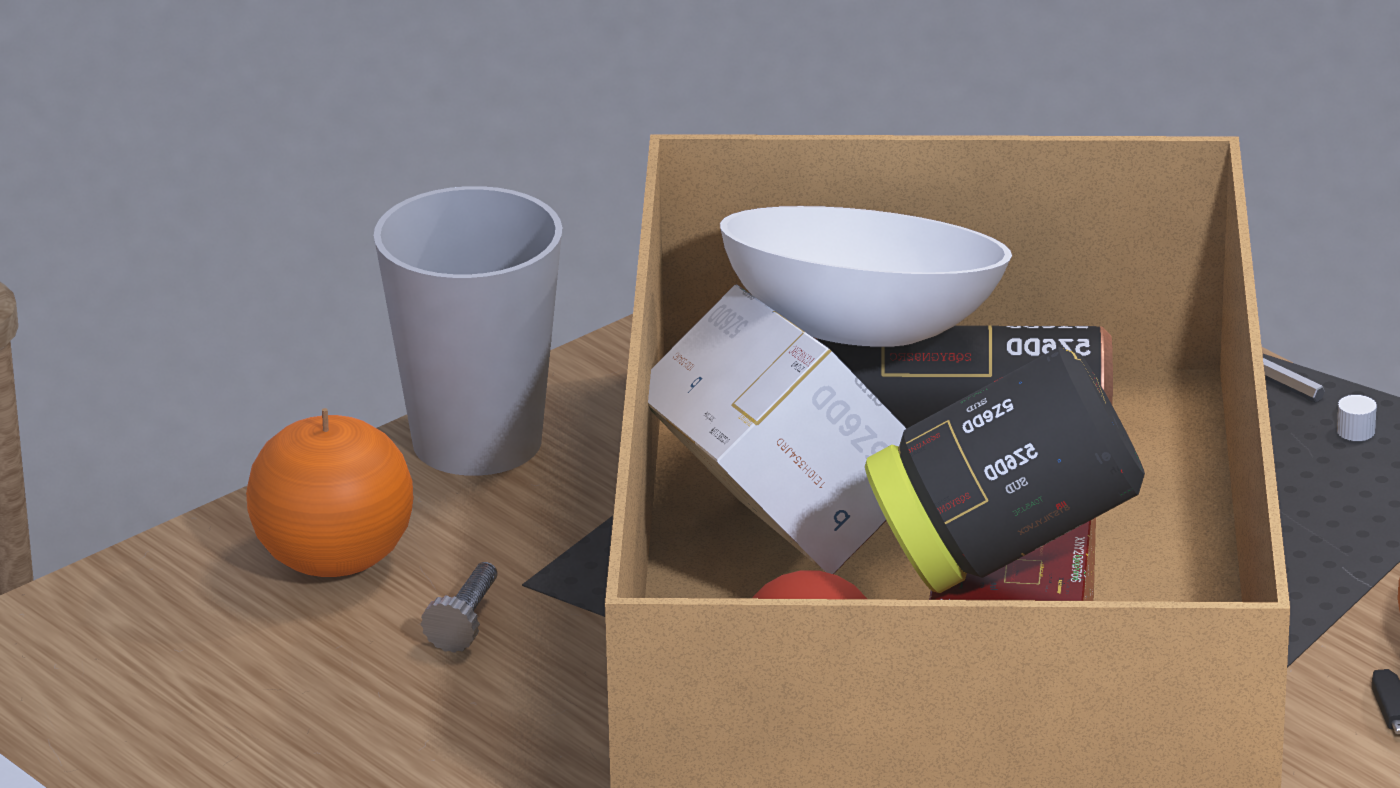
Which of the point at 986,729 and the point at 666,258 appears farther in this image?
the point at 666,258

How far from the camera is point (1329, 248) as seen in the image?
4.37 metres

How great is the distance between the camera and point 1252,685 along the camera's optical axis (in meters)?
2.00

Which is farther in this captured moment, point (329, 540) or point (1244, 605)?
point (329, 540)

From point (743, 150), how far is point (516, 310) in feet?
0.45

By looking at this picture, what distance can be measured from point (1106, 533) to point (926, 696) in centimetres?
26.0

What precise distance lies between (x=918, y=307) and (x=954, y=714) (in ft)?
0.80

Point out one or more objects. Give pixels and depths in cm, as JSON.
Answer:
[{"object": "cap", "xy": [1356, 418], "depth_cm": 230.7}, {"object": "bowl", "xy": [857, 297], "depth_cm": 218.9}]

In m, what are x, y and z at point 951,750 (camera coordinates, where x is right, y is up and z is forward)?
(0.097, -0.138, 2.019)

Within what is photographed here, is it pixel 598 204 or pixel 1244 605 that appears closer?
pixel 1244 605

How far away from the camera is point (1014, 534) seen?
203.7cm

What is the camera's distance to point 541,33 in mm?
4736

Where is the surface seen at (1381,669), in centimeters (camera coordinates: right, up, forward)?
(28.0, -11.3, 214.8)

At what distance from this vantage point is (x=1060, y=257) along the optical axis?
2336mm

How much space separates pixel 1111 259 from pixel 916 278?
6.95 inches

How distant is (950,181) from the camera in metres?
2.32

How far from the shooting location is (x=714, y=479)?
228.8 centimetres

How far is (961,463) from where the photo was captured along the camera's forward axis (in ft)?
6.66
